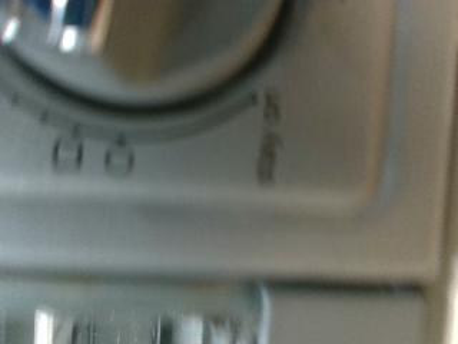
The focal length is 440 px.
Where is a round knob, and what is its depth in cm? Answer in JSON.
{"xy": [139, 53], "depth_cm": 4.4}
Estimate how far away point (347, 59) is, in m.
0.055
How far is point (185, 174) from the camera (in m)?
0.054
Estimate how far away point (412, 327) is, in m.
0.061
